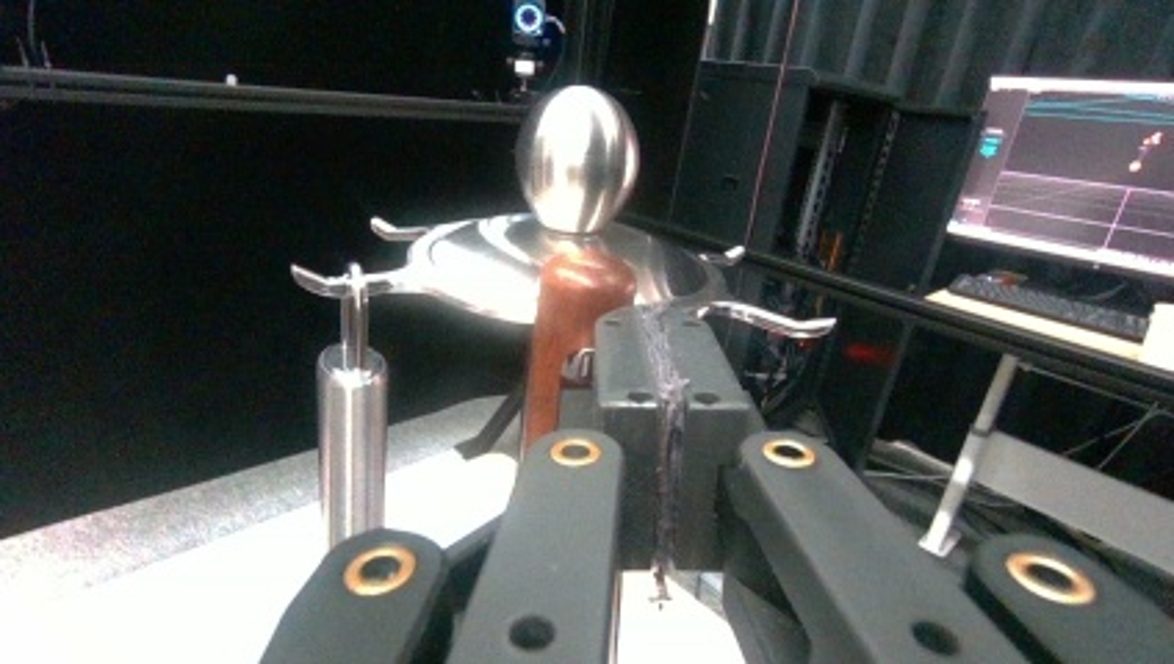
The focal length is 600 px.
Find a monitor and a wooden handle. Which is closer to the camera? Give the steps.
Monitor: pixel (1064, 200), depth ≈ 125.8 cm
Wooden handle: pixel (588, 280), depth ≈ 12.6 cm
Comparison: 12.6 < 125.8
Closer to the camera: wooden handle
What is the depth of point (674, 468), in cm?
8.2
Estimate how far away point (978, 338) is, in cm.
95.3
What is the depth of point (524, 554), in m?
0.06
